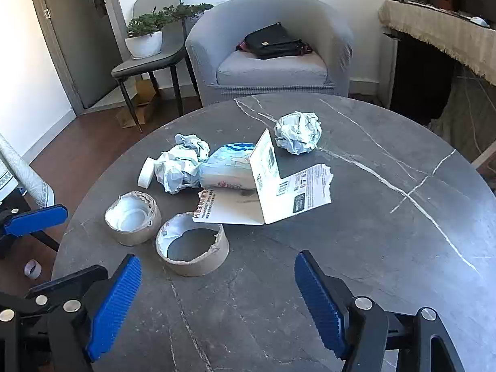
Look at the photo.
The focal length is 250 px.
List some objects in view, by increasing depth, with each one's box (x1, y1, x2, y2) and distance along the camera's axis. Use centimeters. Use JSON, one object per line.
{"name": "brown cardboard ring", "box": [155, 212, 229, 277], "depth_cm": 16.6}
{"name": "white cardboard piece", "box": [193, 129, 333, 225], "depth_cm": 19.2}
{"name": "blue tissue pack", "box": [199, 143, 256, 190], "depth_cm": 20.1}
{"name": "brown cardboard ring", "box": [105, 191, 162, 246], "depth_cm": 20.6}
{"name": "crumpled paper ball", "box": [154, 134, 210, 194], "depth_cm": 22.3}
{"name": "crumpled paper ball", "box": [274, 111, 322, 155], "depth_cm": 23.0}
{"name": "white bottle cap", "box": [137, 158, 156, 189], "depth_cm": 23.5}
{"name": "black bag", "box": [245, 23, 305, 59], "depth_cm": 104.2}
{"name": "potted green plant", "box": [126, 3, 212, 59], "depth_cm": 114.4}
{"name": "cardboard box", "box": [116, 80, 160, 128], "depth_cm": 172.9}

